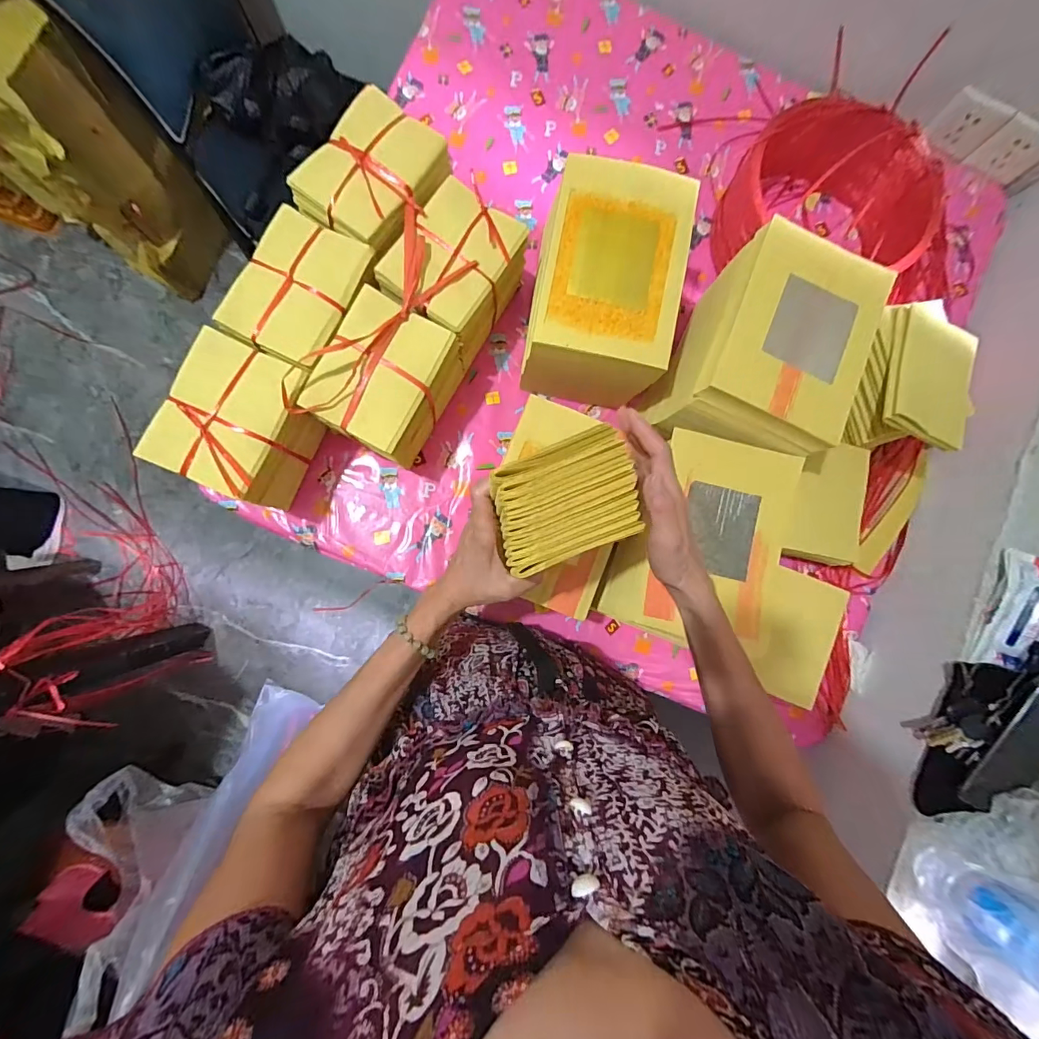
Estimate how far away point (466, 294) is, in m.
0.549
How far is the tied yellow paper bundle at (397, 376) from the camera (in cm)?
59.0
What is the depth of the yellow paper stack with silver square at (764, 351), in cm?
57.1
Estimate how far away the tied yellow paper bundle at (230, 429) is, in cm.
56.1
